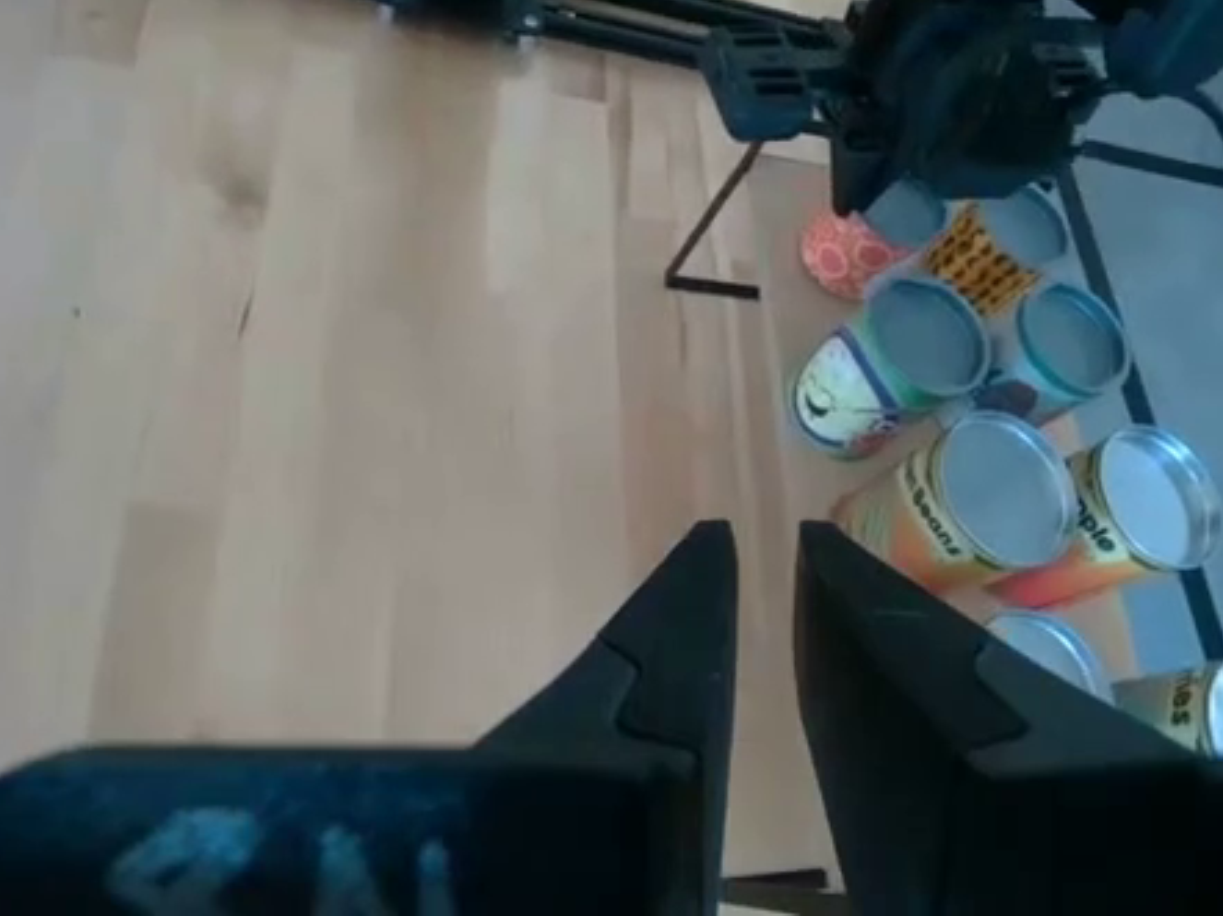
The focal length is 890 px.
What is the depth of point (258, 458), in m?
0.52
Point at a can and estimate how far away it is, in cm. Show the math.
Position in the image: (1146, 491)
Opposite edges: (1079, 452), (1117, 585)
Size in the image = √((1117 - 1079)² + (585 - 452)²) = 138 px
Actual size ≈ 6.2 cm
Depth = focal length × actual size / size in the image = 890 × 6.2 / 138 = 40.0 cm
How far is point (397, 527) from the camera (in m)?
0.53
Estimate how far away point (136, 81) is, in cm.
58.7
